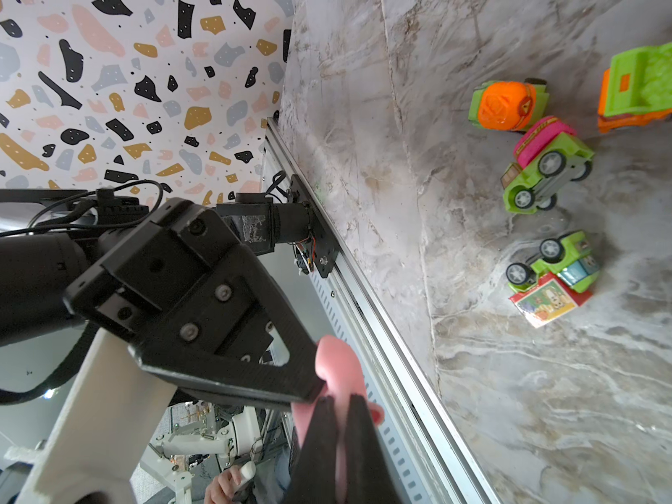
| the surface at x=232, y=348 z distance from camera | 14.1 cm. |
| depth at the surface at x=346, y=23 | 36.3 cm. |
| distance from camera to the surface at x=539, y=431 | 19.8 cm. |
| the surface at x=373, y=387 depth | 36.4 cm. |
